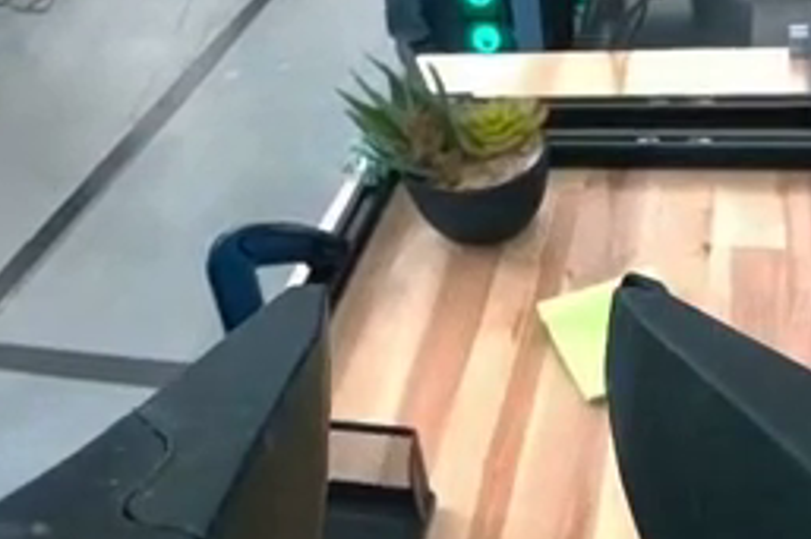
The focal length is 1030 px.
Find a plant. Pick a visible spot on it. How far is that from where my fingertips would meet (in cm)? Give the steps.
Where the fingertips would meet: at (483, 336), depth ≈ 11.0 cm
Plant: at (455, 143), depth ≈ 66.7 cm
Forward = object depth - fingertip depth = 66.7 - 11.0 = 55.7 cm
Right of the fingertips ≈ 3.4 cm
Down from the fingertips ≈ -2.8 cm
Total distance = sqrt(forward^2 + right^2 + down^2) = sqrt(55.7^2 + 3.4^2 + (-2.8)^2) = 55.9 cm
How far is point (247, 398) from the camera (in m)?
0.077
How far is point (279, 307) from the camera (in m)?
0.099
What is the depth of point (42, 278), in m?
2.267
